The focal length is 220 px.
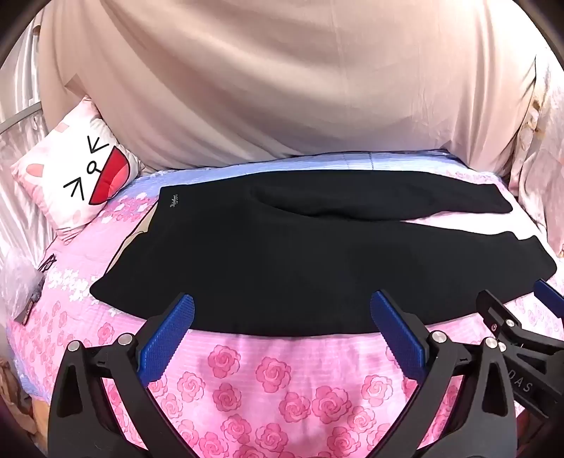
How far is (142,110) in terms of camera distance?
16.15 inches

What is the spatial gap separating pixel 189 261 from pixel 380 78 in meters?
0.47

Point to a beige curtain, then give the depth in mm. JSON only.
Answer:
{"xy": [282, 88], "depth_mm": 350}

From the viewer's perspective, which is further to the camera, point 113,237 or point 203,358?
point 113,237

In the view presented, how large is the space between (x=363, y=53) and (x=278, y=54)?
15.8 centimetres

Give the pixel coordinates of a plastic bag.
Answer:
(18, 282)

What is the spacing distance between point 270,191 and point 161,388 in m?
0.32

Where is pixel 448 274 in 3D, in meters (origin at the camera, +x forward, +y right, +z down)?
(0.231, 0.234, 0.063)

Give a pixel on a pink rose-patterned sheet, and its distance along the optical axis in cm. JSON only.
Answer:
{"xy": [268, 388], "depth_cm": 17.0}

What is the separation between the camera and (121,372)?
4.4cm

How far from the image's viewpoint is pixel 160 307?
9.46 inches

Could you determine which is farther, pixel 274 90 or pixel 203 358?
pixel 274 90

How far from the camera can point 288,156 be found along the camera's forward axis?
535 mm

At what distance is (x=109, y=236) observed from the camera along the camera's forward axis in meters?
0.39

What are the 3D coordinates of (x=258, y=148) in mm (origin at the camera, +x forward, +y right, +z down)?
(512, -55, -202)

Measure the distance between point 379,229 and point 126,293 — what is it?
39.9 cm

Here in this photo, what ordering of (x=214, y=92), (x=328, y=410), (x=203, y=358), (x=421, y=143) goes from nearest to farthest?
(x=328, y=410)
(x=203, y=358)
(x=214, y=92)
(x=421, y=143)

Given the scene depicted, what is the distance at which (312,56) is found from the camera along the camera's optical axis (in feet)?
0.99

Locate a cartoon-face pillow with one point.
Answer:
(81, 176)

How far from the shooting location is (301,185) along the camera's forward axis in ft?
1.31

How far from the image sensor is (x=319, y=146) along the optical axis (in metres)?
0.48
